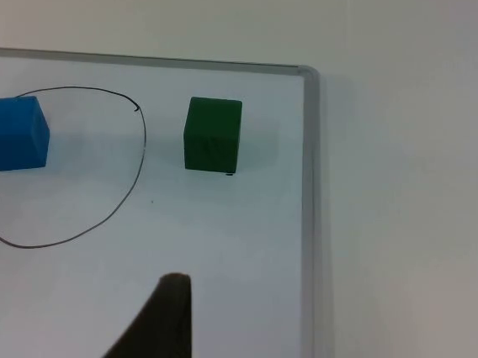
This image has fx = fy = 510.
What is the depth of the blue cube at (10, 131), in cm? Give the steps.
Actual span ≈ 6.8 cm
Edge pixels: (8, 97), (14, 170)
Apparent span = √((14 - 8)² + (170 - 97)²) = 73 px
Distance = focal length × actual span / apparent span = 510 × 6.8 / 73 = 47.5 cm
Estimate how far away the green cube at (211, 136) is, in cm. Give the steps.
Actual span ≈ 6.8 cm
Edge pixels: (208, 171), (215, 99)
Apparent span = √((215 - 208)² + (171 - 99)²) = 72 px
Distance = focal length × actual span / apparent span = 510 × 6.8 / 72 = 48.2 cm
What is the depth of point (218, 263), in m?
0.421
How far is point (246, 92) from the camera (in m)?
0.561
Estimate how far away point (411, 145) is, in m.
0.511
